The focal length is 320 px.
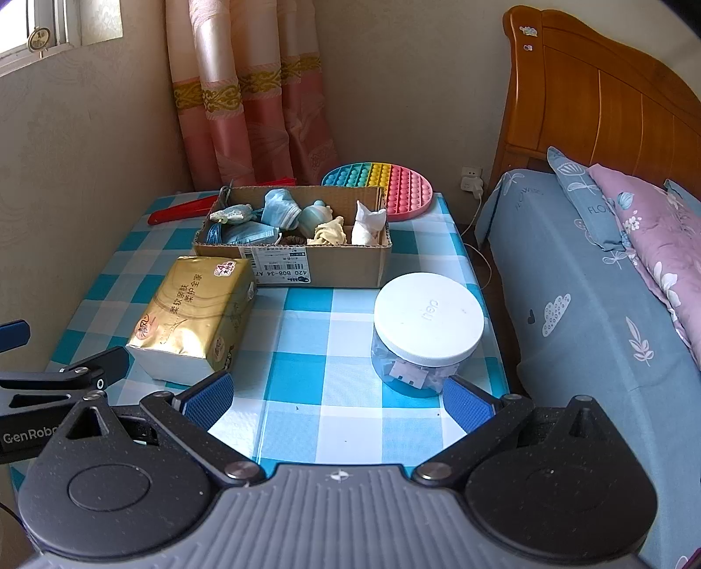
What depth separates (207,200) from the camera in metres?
0.52

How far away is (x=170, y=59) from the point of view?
1.564 ft

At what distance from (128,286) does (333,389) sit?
333 mm

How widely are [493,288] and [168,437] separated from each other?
112.9 centimetres

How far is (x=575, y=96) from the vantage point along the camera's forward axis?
28.28 inches

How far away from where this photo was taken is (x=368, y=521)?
4.3 centimetres

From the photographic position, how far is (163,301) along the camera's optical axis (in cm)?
29.7

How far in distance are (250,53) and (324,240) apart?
466mm

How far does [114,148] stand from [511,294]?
1.04 metres

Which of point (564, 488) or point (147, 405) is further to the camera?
point (147, 405)

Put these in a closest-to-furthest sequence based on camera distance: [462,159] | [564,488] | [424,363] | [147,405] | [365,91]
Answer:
[564,488], [147,405], [424,363], [365,91], [462,159]

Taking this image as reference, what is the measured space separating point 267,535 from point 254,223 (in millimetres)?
413

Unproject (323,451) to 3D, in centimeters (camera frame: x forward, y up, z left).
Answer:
(25.8, -12.9, 1.4)

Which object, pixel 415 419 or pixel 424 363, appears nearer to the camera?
pixel 424 363

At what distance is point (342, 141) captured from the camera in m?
1.12

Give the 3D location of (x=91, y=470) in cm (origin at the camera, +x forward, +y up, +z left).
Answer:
(4.3, -3.3, 4.8)

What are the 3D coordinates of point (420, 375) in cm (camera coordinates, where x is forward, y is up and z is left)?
(26.8, -6.4, -6.9)

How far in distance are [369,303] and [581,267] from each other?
1.837 ft

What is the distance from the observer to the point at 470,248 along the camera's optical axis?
1.16 metres

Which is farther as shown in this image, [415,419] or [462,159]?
[462,159]

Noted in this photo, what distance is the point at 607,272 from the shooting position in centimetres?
57.5

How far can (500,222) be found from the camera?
3.204ft

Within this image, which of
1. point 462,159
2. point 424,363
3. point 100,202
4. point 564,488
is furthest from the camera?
point 462,159
